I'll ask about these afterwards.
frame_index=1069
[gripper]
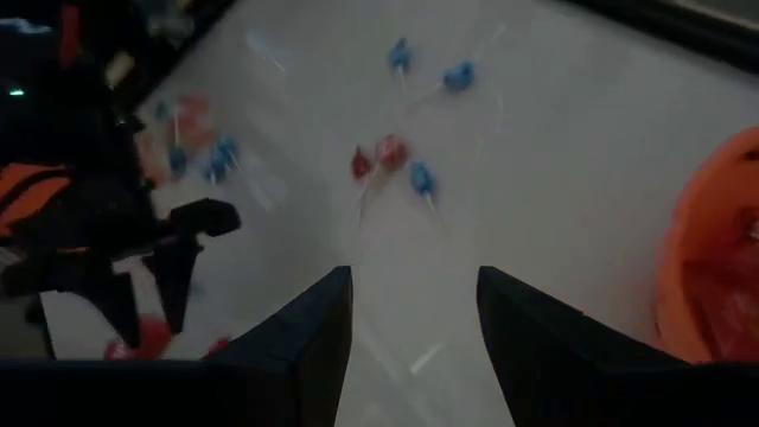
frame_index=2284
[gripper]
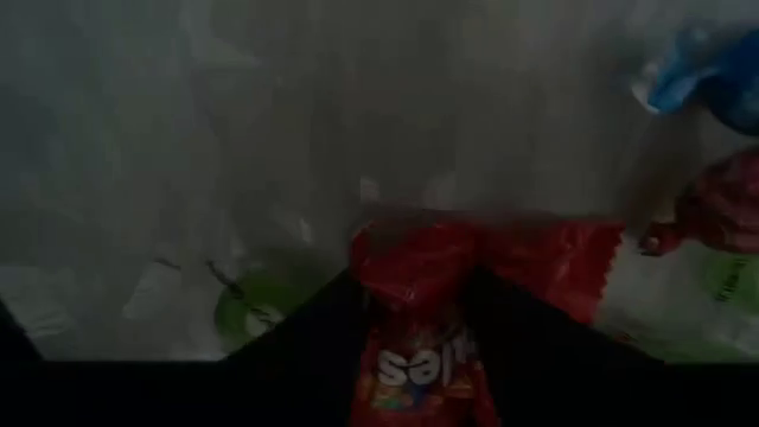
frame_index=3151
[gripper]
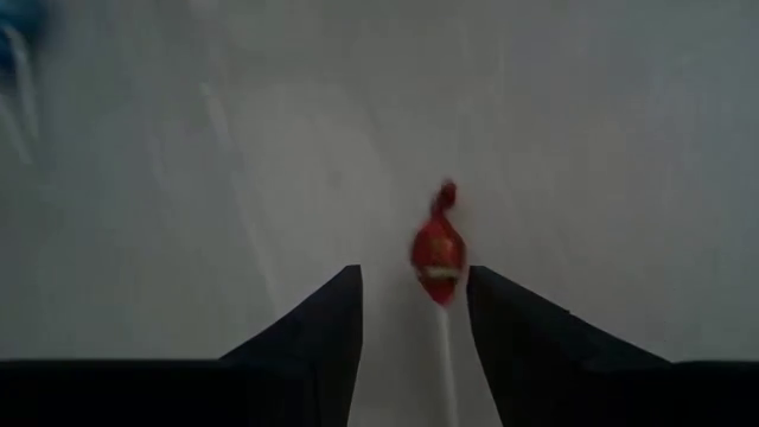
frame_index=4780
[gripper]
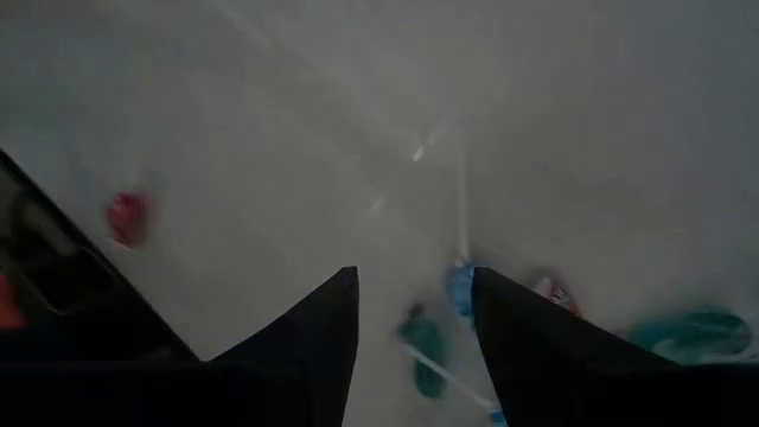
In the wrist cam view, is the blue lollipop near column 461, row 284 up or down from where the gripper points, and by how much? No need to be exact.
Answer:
Down: 4 cm
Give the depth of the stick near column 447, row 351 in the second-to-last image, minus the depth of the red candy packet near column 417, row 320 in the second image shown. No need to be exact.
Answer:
5 cm
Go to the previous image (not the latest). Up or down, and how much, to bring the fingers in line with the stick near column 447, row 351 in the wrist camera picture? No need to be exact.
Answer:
Down: 4 cm
